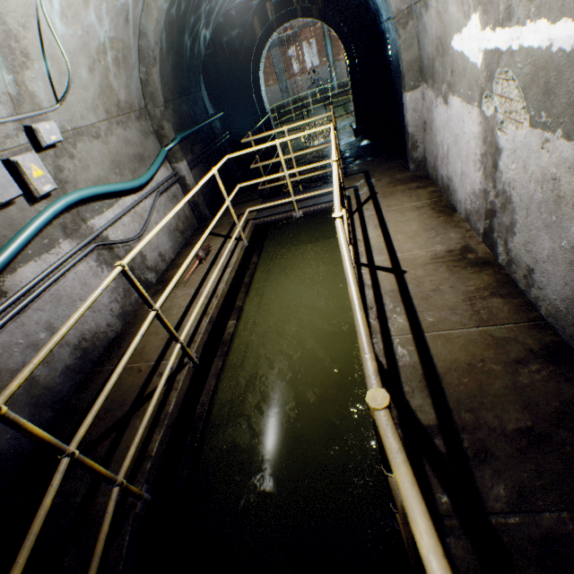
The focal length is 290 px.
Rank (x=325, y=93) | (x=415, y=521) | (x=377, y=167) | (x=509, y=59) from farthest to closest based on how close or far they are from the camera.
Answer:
(x=325, y=93), (x=377, y=167), (x=509, y=59), (x=415, y=521)

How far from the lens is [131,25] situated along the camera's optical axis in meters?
4.14

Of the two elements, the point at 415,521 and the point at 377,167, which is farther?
the point at 377,167

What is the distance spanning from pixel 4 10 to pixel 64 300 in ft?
8.80

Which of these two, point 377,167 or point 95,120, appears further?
point 377,167

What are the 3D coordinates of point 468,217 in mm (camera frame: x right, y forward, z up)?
(2173, 3434, 832)

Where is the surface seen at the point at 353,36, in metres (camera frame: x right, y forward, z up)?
(2.17, 9.30, 8.13)

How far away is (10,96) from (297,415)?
4.39 metres

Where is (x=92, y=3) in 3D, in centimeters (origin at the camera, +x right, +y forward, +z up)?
(-227, 335, 331)

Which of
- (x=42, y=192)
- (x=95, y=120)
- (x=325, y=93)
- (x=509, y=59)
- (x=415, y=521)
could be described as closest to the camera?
(x=415, y=521)

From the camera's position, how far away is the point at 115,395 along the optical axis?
9.73ft

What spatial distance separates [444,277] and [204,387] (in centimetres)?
304

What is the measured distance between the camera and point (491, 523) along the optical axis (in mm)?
1467

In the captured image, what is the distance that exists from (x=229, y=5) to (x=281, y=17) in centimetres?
336

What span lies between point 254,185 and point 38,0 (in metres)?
4.96

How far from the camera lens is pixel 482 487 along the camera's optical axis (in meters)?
1.58

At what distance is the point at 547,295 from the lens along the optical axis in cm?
217

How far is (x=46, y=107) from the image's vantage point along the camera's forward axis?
3188 millimetres

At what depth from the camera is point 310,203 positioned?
5480 mm

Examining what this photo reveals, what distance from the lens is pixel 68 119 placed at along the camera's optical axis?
11.5 feet

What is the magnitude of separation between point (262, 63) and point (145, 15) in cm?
761

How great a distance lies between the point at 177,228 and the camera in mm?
5523

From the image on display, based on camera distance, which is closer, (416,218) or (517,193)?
(517,193)
